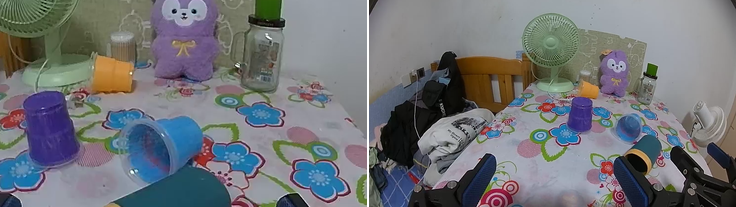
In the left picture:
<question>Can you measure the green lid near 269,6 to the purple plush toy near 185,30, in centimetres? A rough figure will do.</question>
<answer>17 cm.</answer>
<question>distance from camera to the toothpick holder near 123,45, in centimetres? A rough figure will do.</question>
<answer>66 cm.</answer>
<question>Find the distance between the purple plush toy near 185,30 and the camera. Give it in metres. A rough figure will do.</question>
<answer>0.58 m.</answer>
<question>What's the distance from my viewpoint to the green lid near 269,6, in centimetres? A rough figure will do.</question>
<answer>50 cm.</answer>
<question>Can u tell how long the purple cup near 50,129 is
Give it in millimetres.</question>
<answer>94 mm.</answer>
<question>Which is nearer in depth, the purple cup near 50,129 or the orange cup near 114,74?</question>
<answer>The purple cup.</answer>
